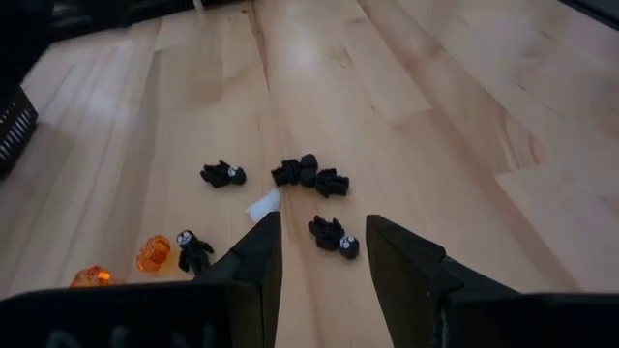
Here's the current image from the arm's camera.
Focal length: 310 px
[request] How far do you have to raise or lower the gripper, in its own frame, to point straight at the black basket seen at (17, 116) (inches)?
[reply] up: 0.3
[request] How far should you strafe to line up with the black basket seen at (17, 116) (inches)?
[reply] left: 11.7
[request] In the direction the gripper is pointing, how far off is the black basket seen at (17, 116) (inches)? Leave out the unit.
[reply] 8.1
